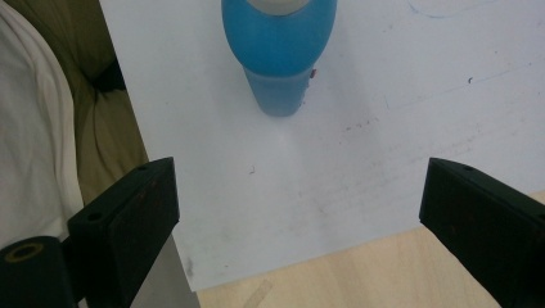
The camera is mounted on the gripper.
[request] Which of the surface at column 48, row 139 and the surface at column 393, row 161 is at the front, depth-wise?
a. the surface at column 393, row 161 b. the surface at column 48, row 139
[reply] a.
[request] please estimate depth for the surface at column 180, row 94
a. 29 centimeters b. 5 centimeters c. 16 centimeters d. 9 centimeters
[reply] a.
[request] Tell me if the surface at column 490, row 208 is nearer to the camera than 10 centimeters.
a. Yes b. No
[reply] a.
